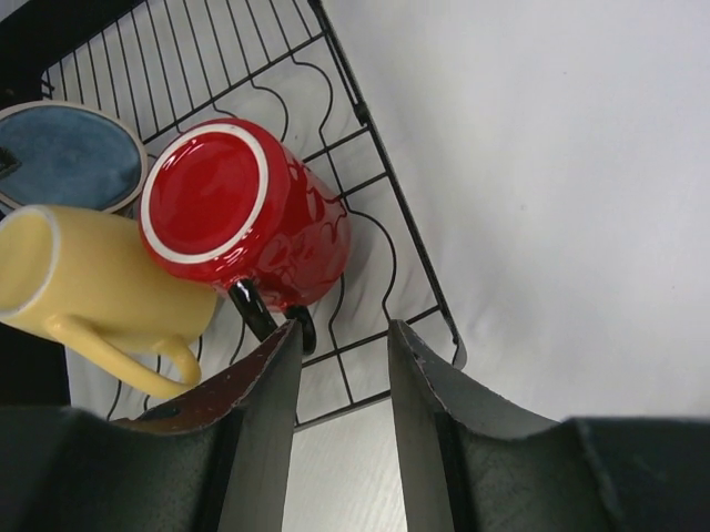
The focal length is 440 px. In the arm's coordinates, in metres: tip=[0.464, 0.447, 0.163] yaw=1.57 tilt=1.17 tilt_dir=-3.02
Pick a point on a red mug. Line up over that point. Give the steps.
Red mug: pixel (237, 218)
Going straight down, the gripper lands at: (405, 359)
Offset right in the image ≈ -0.053 m
Offset up in the image ≈ 0.052 m
Image right, in the arm's axes = (cos(yaw), sin(yaw)) = (cos(1.57), sin(1.57)) = (0.001, 1.000)
Image up, in the arm's axes = (-sin(yaw), cos(yaw)) = (-1.000, 0.001)
Move = offset right × image right + offset up × image up = -0.053 × (0.001, 1.000) + 0.052 × (-1.000, 0.001) = (-0.052, -0.053) m
Target = tip + move = (0.464, 0.447) + (-0.052, -0.053) = (0.412, 0.394) m
Distance to move = √((-0.052)² + (-0.053)²) = 0.074 m
Lined up already (within 0.02 m)? 0.074 ≥ 0.02, so no
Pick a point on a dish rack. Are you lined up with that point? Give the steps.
Dish rack: pixel (166, 65)
Going straight down, the gripper lands at: (405, 359)
Offset right in the image ≈ -0.199 m
Offset up in the image ≈ 0.253 m
Image right, in the arm's axes = (cos(yaw), sin(yaw)) = (cos(1.57), sin(1.57)) = (0.001, 1.000)
Image up, in the arm's axes = (-sin(yaw), cos(yaw)) = (-1.000, 0.001)
Move = offset right × image right + offset up × image up = -0.199 × (0.001, 1.000) + 0.253 × (-1.000, 0.001) = (-0.253, -0.199) m
Target = tip + move = (0.464, 0.447) + (-0.253, -0.199) = (0.211, 0.248) m
Distance to move = √((-0.253)² + (-0.199)²) = 0.322 m
Lined up (within 0.02 m)? 0.322 ≥ 0.02, so no
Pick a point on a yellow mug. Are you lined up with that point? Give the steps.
Yellow mug: pixel (82, 287)
Going straight down, the gripper lands at: (405, 359)
Offset right in the image ≈ -0.134 m
Offset up in the image ≈ 0.026 m
Image right, in the arm's axes = (cos(yaw), sin(yaw)) = (cos(1.57), sin(1.57)) = (0.001, 1.000)
Image up, in the arm's axes = (-sin(yaw), cos(yaw)) = (-1.000, 0.001)
Move = offset right × image right + offset up × image up = -0.134 × (0.001, 1.000) + 0.026 × (-1.000, 0.001) = (-0.026, -0.134) m
Target = tip + move = (0.464, 0.447) + (-0.026, -0.134) = (0.438, 0.313) m
Distance to move = √((-0.026)² + (-0.134)²) = 0.136 m
Lined up (within 0.02 m)? 0.136 ≥ 0.02, so no
